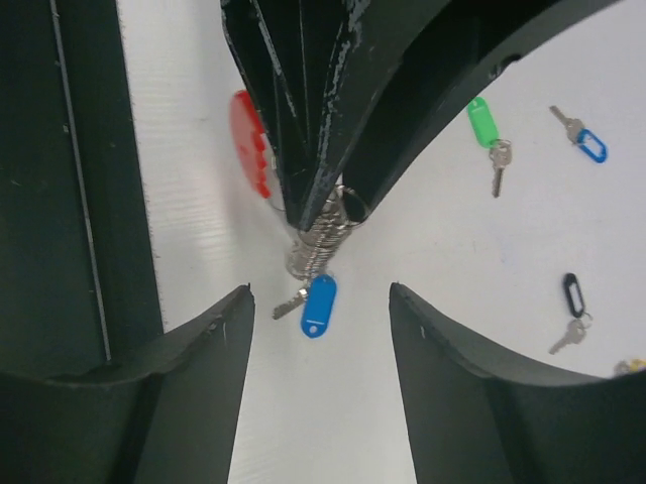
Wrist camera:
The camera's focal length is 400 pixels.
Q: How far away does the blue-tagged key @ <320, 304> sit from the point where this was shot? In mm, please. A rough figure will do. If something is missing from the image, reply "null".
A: Seen from the camera, the blue-tagged key @ <320, 304> lies at a depth of 295 mm.
